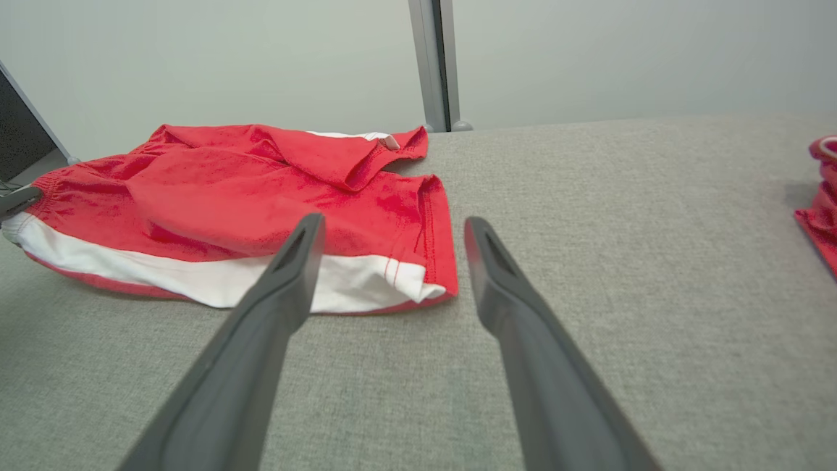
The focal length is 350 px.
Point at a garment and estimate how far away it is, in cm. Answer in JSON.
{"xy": [160, 222], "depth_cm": 22.8}
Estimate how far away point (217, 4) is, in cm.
61.9
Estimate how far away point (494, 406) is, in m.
0.141
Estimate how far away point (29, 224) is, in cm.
23.1
